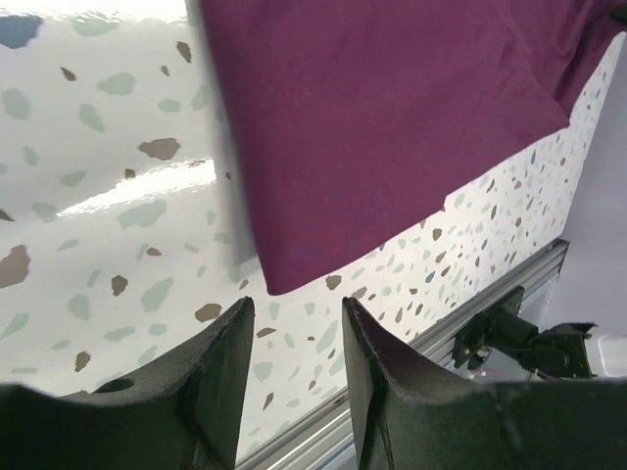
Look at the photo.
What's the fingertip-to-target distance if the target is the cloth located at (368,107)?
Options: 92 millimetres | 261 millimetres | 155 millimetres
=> 155 millimetres
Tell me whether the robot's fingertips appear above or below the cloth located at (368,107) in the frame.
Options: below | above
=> below
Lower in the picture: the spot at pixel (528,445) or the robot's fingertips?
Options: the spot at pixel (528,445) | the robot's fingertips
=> the spot at pixel (528,445)
